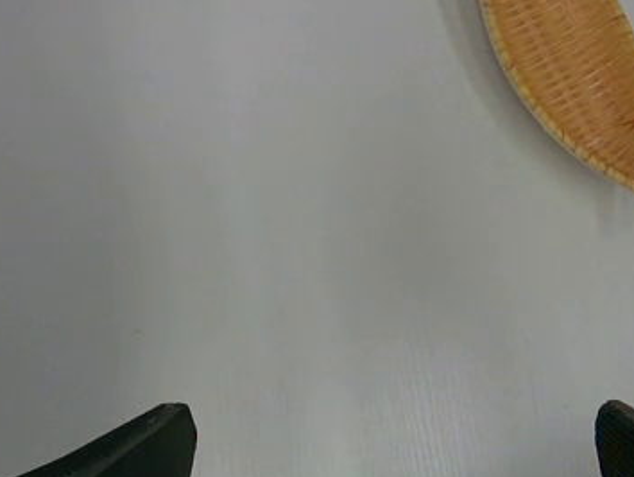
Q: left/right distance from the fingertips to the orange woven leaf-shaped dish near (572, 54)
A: Right by 125 mm
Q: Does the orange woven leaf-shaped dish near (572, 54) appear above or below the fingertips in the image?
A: Above
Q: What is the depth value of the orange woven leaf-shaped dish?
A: About 479 mm
